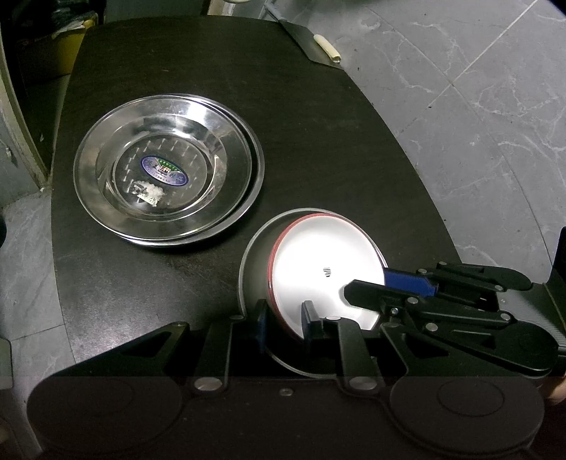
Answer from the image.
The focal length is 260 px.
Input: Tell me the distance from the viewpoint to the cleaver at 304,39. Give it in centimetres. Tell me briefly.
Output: The z-distance from the camera to the cleaver at 304,39 is 43.1 centimetres.
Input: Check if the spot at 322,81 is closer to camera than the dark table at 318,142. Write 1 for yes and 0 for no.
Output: 0
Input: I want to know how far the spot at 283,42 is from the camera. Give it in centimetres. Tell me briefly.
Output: From where the picture was taken, the spot at 283,42 is about 40.3 centimetres away.
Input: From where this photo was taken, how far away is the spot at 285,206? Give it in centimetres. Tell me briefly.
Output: The spot at 285,206 has a depth from the camera of 26.3 centimetres.
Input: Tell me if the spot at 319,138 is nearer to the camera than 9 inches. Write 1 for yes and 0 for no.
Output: 0
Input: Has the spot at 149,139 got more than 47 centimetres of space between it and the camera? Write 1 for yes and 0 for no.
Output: 0
